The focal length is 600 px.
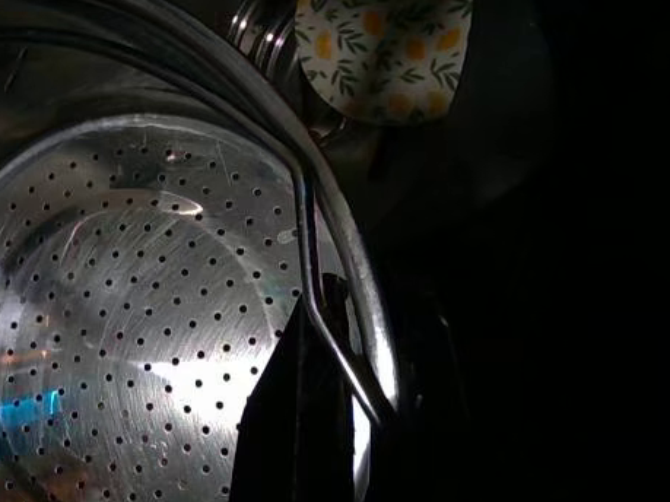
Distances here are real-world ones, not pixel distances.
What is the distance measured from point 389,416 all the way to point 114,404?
0.12m

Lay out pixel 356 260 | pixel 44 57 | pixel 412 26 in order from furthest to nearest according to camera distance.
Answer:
pixel 412 26, pixel 44 57, pixel 356 260

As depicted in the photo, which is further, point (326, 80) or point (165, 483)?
point (326, 80)

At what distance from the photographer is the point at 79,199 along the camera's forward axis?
0.539ft

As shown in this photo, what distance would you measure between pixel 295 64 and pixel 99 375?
362mm

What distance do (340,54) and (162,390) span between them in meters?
0.31

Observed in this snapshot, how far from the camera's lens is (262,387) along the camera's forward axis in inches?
2.93

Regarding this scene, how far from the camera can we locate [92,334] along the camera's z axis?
0.543ft

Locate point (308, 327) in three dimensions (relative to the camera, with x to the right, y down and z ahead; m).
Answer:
(-0.004, 0.010, 0.079)

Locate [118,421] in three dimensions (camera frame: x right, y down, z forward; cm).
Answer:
(-6.0, 4.7, 16.4)

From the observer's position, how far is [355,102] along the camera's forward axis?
39.3 cm

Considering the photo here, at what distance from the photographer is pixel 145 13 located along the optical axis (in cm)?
9.3

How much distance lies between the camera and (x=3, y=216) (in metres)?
0.17

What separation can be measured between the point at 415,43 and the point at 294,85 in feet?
0.39

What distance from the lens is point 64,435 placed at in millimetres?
170

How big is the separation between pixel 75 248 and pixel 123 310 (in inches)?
0.94

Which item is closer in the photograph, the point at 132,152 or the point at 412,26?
the point at 132,152

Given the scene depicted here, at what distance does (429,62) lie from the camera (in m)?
0.38

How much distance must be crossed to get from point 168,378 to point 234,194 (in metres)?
0.05

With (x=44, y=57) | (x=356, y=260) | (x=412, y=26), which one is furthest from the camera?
(x=412, y=26)

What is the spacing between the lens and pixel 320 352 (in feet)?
0.25

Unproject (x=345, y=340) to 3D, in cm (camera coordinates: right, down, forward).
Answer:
(0.1, 1.2, 7.8)
